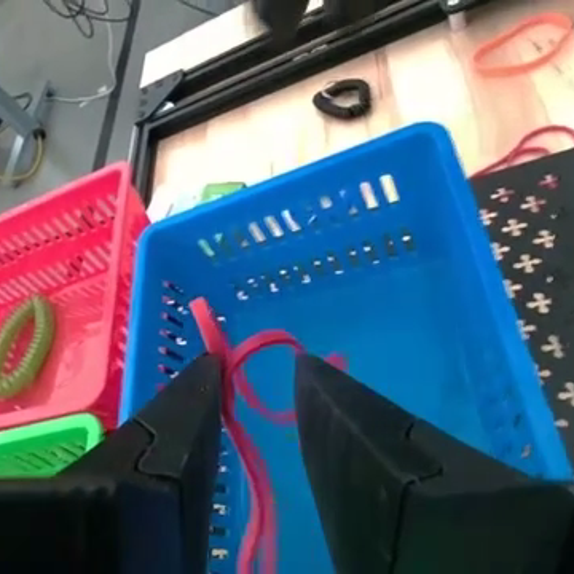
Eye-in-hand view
Does the red basket at <55, 249> appear on the left or right relative to the tool tip? left
Verify: TCP axis passes within 0.7 inches of the blue basket at <338, 255>. no
Up or down relative to the camera picture to get the arm pointing at the green basket at <29, 452>? down
how much further does the gripper need to advance to be level with the blue basket at <338, 255>
Report lengths in inches. Roughly is fine. Say it as you would aloud. four inches
Which side of the fingers is the green basket at <29, 452> on, and how far over in inches? Roughly is fine. Say it as you would aloud. three inches to the left
Quick check: fingertips to the red basket at <55, 249>, along the approach axis, how far in inches? Roughly is fine. Say it as you would aloud. seven inches
